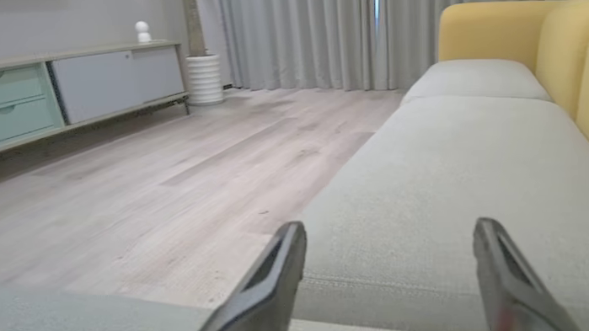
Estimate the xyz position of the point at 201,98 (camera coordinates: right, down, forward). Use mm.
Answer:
(-672, -491, 3386)

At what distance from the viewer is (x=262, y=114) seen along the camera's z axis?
3.003m

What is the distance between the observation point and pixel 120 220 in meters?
1.585

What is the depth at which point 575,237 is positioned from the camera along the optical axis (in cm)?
48.4

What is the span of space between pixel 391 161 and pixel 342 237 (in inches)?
11.24

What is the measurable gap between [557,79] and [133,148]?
6.840 feet

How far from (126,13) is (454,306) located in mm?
3158

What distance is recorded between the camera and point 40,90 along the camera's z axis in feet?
7.321

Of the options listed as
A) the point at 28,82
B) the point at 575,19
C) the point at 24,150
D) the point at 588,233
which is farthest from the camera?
the point at 24,150

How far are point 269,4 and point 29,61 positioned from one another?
6.801 feet

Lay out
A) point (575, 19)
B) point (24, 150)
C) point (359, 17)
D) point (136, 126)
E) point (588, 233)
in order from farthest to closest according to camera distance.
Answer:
1. point (359, 17)
2. point (136, 126)
3. point (24, 150)
4. point (575, 19)
5. point (588, 233)

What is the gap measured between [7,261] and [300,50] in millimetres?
2840

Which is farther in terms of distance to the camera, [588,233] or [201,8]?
[201,8]

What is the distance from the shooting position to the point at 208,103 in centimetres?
343.7

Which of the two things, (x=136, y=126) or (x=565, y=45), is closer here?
(x=565, y=45)

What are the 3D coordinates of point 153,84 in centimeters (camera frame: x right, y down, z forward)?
(-83.8, -48.7, 282.7)

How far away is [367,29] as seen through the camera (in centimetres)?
345.2

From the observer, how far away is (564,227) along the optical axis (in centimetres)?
50.4

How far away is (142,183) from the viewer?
1923 mm

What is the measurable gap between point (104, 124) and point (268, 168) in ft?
5.338

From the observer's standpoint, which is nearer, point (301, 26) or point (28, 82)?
point (28, 82)

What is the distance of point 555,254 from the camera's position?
1.494 ft

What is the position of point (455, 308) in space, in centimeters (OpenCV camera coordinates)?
(18.7, 17.0, 45.5)
